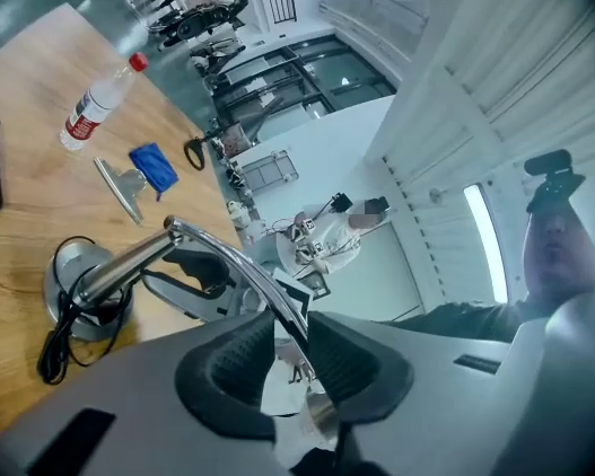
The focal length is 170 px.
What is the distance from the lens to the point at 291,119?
3164 millimetres

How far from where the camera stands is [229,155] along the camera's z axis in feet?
9.336

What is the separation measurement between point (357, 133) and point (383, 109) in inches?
34.39

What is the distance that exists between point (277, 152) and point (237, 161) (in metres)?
0.757

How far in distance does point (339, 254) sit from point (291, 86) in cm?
426.9

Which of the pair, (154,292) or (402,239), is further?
(402,239)

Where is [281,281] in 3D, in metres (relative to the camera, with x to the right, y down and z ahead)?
(-0.020, 0.055, 0.213)

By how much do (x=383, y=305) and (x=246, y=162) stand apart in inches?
139.86

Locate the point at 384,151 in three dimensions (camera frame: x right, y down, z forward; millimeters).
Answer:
(1470, -1429, 2500)

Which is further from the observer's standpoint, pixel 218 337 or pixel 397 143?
pixel 397 143

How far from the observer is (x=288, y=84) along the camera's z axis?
125.53 inches

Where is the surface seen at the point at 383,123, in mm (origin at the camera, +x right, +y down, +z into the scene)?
(1187, -1544, 1917)

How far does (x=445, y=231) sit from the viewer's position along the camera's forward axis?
6.640ft

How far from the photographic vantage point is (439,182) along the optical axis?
175.4cm

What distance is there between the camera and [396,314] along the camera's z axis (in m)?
2.761

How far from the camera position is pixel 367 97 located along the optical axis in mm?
3061

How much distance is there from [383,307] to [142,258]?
11.036 feet

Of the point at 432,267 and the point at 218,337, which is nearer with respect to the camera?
the point at 218,337

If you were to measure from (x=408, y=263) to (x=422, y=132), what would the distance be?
2.140m

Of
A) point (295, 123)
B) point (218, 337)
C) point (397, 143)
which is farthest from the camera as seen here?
point (295, 123)

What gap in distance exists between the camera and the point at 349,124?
2791 mm

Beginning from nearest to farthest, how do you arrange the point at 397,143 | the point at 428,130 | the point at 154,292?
1. the point at 154,292
2. the point at 428,130
3. the point at 397,143

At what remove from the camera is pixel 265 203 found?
285.3 cm
